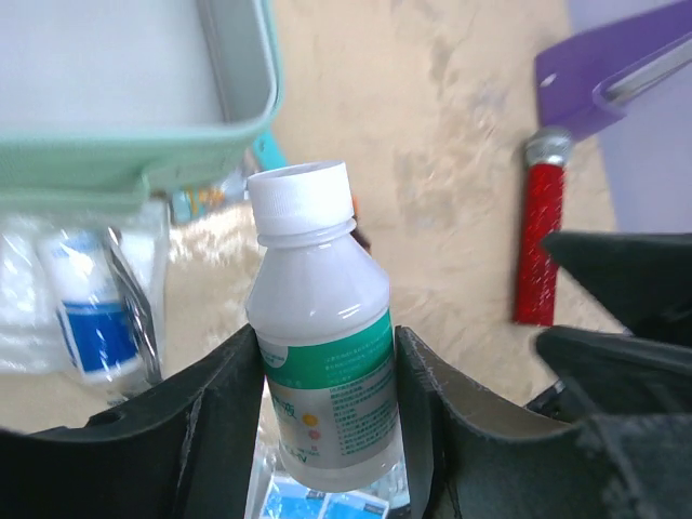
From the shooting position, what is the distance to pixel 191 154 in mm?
222

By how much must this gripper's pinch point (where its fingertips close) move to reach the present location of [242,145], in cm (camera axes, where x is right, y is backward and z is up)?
(-5.4, -9.0, 9.1)

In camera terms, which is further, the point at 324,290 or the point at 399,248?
the point at 399,248

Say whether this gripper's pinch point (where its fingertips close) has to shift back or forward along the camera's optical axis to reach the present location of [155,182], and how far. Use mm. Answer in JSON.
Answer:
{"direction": "forward", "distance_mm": 89}

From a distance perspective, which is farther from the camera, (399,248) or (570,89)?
(570,89)

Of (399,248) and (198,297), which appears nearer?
(198,297)

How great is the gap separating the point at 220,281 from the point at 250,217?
0.174 ft

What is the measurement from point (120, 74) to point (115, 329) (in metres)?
0.162

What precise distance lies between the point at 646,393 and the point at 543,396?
15.11 inches

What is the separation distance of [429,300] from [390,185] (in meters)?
0.115

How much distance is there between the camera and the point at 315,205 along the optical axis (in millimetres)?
111

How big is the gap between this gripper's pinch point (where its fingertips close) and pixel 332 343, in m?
0.035

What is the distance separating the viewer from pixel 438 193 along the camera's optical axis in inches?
16.71

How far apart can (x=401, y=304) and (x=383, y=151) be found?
5.59 inches

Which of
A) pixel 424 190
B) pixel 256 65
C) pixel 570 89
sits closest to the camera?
pixel 256 65

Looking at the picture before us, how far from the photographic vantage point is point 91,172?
20.3 cm

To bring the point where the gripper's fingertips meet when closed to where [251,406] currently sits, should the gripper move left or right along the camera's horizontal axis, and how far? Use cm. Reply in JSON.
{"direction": "left", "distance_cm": 2.0}

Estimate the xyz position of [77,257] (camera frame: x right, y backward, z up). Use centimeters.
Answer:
(-14.6, -22.1, 0.3)

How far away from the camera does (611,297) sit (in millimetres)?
224

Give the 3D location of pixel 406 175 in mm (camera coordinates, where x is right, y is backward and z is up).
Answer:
(51, -403, 83)

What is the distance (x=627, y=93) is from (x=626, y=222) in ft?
0.667

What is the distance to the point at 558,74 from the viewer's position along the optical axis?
511 millimetres

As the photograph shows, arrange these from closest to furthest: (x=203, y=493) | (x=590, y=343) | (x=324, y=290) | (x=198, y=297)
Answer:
(x=203, y=493), (x=324, y=290), (x=590, y=343), (x=198, y=297)

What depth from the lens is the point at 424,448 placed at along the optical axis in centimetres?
8.7

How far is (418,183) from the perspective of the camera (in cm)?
41.1

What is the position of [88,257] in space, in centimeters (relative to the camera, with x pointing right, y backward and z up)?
(-14.2, -22.5, 0.3)

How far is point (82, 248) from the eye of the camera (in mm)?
222
